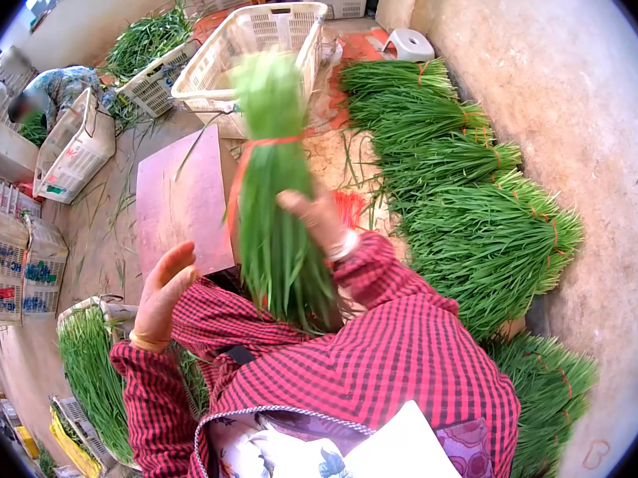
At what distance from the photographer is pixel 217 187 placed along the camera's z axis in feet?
1.984

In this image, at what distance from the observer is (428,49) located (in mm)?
827

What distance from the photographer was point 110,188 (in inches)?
38.00

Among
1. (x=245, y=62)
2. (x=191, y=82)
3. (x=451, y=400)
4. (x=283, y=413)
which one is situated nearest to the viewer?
(x=451, y=400)

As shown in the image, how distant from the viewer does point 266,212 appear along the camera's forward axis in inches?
12.92

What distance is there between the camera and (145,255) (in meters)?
0.593

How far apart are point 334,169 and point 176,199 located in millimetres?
583

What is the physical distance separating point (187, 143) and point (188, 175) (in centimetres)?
12.3

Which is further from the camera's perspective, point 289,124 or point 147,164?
point 147,164

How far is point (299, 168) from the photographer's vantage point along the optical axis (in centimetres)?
33.0

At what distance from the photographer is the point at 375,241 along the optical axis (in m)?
0.348

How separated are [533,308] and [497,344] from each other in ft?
0.747

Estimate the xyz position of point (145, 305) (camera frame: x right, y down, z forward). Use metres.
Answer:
(-0.220, 0.086, 0.245)

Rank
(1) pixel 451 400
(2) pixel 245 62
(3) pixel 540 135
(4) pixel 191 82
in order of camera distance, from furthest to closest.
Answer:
(4) pixel 191 82 > (3) pixel 540 135 > (2) pixel 245 62 > (1) pixel 451 400

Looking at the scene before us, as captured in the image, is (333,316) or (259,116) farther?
(333,316)

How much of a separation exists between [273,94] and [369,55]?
110.6 cm

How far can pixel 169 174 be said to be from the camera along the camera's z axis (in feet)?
2.064

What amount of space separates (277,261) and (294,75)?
0.894ft

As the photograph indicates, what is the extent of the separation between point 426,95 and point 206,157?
0.816 metres

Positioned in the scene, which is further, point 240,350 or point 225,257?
point 225,257

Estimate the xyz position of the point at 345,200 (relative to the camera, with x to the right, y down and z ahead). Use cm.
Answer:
(9.5, -13.9, 87.5)

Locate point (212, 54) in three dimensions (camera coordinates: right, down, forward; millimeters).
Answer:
(-456, -782, 748)

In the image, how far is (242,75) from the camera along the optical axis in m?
0.285
